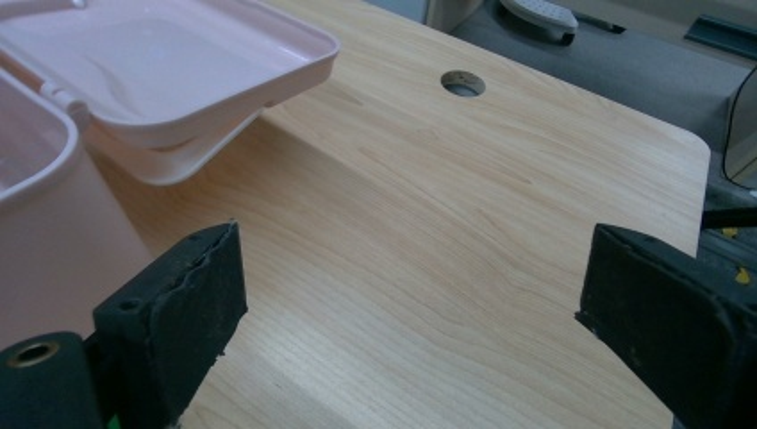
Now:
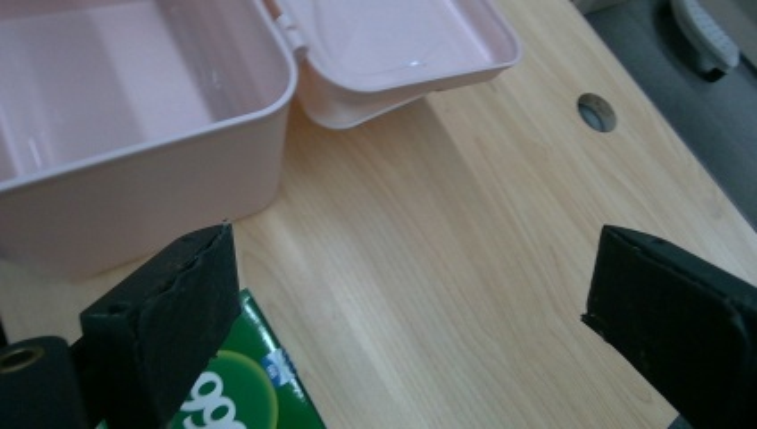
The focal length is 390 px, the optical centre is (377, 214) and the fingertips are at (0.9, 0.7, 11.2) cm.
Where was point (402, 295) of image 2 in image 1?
[346, 327]
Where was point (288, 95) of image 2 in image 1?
[72, 143]
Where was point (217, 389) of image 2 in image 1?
out of view
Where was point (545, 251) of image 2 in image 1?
[475, 216]
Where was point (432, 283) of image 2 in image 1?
[374, 299]
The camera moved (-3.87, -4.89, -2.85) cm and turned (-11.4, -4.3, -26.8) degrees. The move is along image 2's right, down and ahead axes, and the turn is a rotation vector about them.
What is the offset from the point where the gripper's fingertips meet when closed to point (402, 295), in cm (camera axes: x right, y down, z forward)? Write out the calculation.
In image 1: (346, 327)
Lens distortion: small
With the camera's turn undone = (346, 327) rotated by (11.4, 4.3, 26.8) degrees = (347, 230)
Disparity in y = 230 − 295 = -65 px
Pixels from centre = 230 − 214 = 16 px
Depth = (focal length × move down − pixels from centre × move ahead) ÷ disparity = (390 × (-4.89) − 16 × (-2.85)) ÷ (-65) = (-1907.1 − (-45.6)) ÷ (-65) = -1861.5 ÷ (-65) = 28.6 cm
Right of the camera = (x − centre x) × depth ÷ focal length = (402 − 377) × 28.6 ÷ 390 = 1.8 cm
Down from the camera = (y − centre y) × depth ÷ focal length = (295 − 214) × 28.6 ÷ 390 = 5.9 cm
From the fingertips = (right, down, depth) − fingertips = (1.8, 5.9, 28.6) − (0.9, 0.7, 11.2) = (0.9, 5.2, 17.4) cm
Between the fingers? no
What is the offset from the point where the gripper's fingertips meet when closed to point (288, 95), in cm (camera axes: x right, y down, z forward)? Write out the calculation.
In image 1: (72, 143)
Lens distortion: small
With the camera's turn undone = (72, 143) rotated by (11.4, 4.3, 26.8) degrees = (175, -65)
Disparity in y = -65 − 95 = -160 px
Pixels from centre = -65 − 214 = -279 px
Depth = (focal length × move down − pixels from centre × move ahead) ÷ disparity = (390 × (-4.89) − (-279) × (-2.85)) ÷ (-160) = (-1907.1 − 795.15) ÷ (-160) = -2702.25 ÷ (-160) = 16.9 cm
Right of the camera = (x − centre x) × depth ÷ focal length = (288 − 377) × 16.9 ÷ 390 = -3.9 cm
Down from the camera = (y − centre y) × depth ÷ focal length = (95 − 214) × 16.9 ÷ 390 = -5.2 cm
From the fingertips = (right, down, depth) − fingertips = (-3.9, -5.2, 16.9) − (0.9, 0.7, 11.2) = (-4.8, -5.9, 5.7) cm
Between the fingers? no
